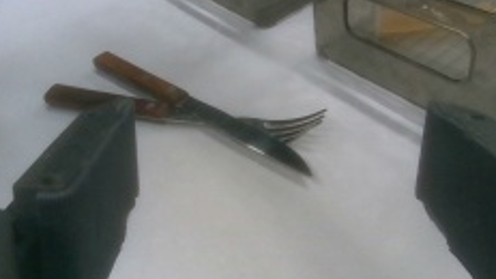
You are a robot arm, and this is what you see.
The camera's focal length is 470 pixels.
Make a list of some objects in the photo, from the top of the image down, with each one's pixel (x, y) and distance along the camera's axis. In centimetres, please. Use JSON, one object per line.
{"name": "metal utensil", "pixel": [61, 95], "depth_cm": 33.1}
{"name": "knife with wooden handle", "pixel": [61, 95], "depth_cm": 33.1}
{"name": "metal utensil", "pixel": [250, 136], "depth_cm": 27.3}

